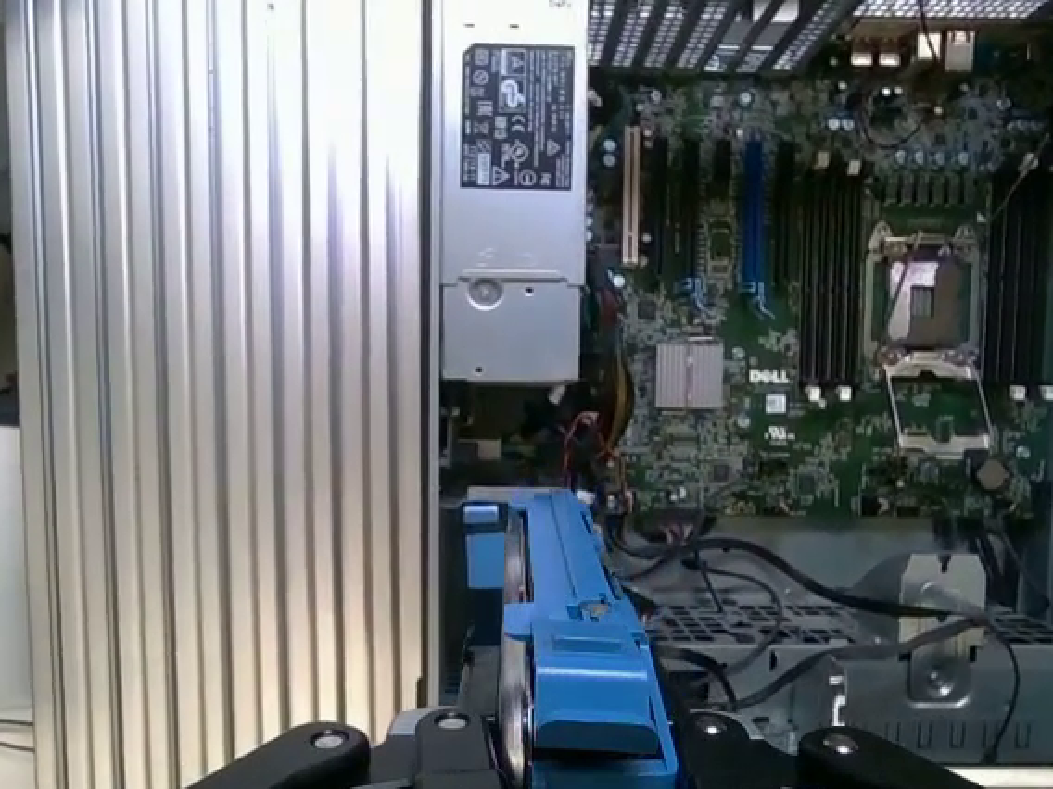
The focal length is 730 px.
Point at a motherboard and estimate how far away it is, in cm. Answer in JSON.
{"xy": [803, 278], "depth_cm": 46.9}
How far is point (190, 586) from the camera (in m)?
0.501
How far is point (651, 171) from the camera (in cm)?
46.3
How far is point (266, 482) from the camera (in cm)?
49.7
